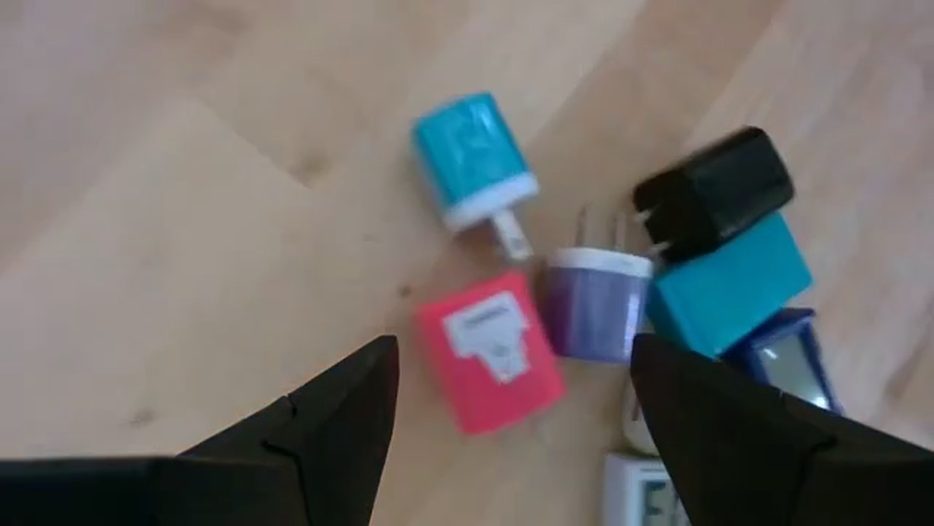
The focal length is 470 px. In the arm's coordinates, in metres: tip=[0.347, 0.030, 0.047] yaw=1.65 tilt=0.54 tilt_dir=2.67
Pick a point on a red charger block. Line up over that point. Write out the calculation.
Red charger block: pixel (493, 364)
Spot straight below the gripper: (485, 345)
Gap right in the picture ≈ 0.003 m
Gap up in the picture ≈ -0.005 m
Picture right, in the arm's axes = (cos(yaw), sin(yaw)) = (cos(1.65), sin(1.65)) = (-0.079, 0.997)
Picture up, in the arm's axes = (-sin(yaw), cos(yaw)) = (-0.997, -0.079)
Move = gap right × picture right + gap up × picture up = 0.003 × (-0.079, 0.997) + (-0.005) × (-0.997, -0.079) = (0.005, 0.003) m
Goal = tip + move = (0.347, 0.030) + (0.005, 0.003) = (0.352, 0.033) m
Length of the move = √(0.005² + 0.003²) = 0.006 m
Lined up already (within 0.02 m)? 0.006 < 0.02, so yes
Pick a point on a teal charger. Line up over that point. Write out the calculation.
Teal charger: pixel (718, 292)
Spot straight below the gripper: (485, 345)
Gap right in the picture ≈ 0.093 m
Gap up in the picture ≈ 0.016 m
Picture right, in the arm's axes = (cos(yaw), sin(yaw)) = (cos(1.65), sin(1.65)) = (-0.079, 0.997)
Picture up, in the arm's axes = (-sin(yaw), cos(yaw)) = (-0.997, -0.079)
Move = gap right × picture right + gap up × picture up = 0.093 × (-0.079, 0.997) + 0.016 × (-0.997, -0.079) = (-0.023, 0.091) m
Goal = tip + move = (0.347, 0.030) + (-0.023, 0.091) = (0.324, 0.121) m
Length of the move = √((-0.023)² + 0.091²) = 0.094 m
Lined up already (within 0.02 m)? 0.094 ≥ 0.02, so no
